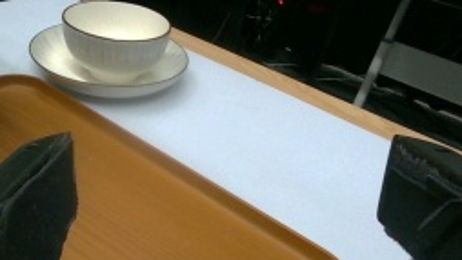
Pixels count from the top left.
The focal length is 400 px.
How far should the jaws open to grab the bowl @ (117, 24)? A rough figure will do.
Around 10 cm across.
